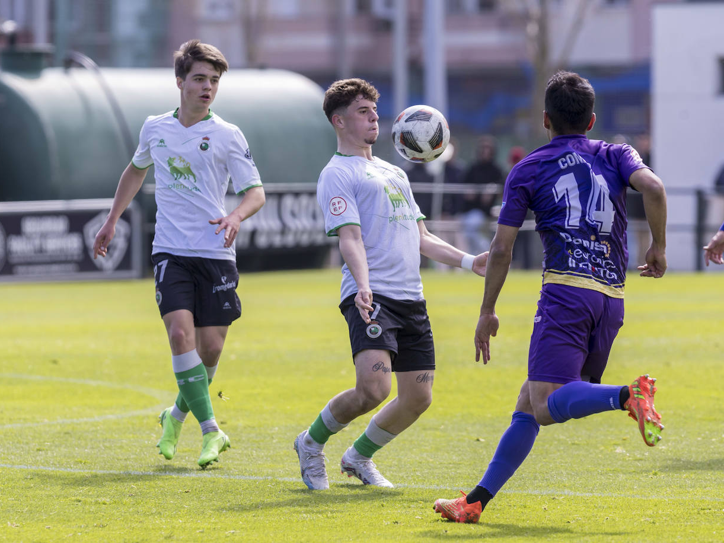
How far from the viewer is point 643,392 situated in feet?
33.0

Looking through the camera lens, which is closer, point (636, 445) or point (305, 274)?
point (636, 445)

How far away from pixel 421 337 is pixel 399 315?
0.75 ft

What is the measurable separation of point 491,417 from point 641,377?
7.23 meters

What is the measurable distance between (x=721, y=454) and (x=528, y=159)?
12.6 ft

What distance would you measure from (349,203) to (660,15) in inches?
1820

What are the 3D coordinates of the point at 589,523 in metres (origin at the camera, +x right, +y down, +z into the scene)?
(0.95, 1.05, 10.91)

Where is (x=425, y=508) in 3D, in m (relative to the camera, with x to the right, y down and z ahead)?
(0.28, 1.06, 11.62)

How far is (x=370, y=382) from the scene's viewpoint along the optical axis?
1200 centimetres

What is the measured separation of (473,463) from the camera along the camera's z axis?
1391cm

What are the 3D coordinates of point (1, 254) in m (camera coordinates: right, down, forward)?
(-5.53, -0.26, 40.03)

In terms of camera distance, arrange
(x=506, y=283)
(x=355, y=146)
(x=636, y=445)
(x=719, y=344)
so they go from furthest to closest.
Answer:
(x=506, y=283)
(x=719, y=344)
(x=636, y=445)
(x=355, y=146)

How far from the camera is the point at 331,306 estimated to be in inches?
1371

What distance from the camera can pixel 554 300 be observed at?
35.7 feet

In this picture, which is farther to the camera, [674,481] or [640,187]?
[674,481]

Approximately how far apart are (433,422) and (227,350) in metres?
8.45

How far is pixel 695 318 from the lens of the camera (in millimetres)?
30759

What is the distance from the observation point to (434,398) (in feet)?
62.8

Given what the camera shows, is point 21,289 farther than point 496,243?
Yes

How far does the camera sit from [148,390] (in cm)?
1968

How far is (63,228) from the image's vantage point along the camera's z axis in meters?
41.1

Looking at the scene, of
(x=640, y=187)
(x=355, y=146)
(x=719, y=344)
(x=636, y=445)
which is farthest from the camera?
(x=719, y=344)

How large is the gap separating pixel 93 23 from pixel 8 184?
3286 cm
